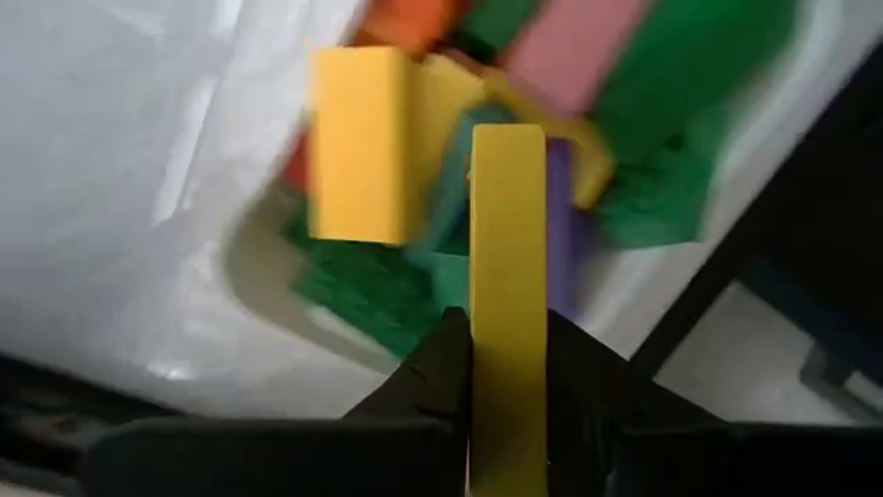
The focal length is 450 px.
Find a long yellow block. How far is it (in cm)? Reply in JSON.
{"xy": [509, 276], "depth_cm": 8.4}
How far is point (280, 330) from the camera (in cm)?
26.4
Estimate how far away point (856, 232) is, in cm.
26.7
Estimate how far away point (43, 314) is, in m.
0.25
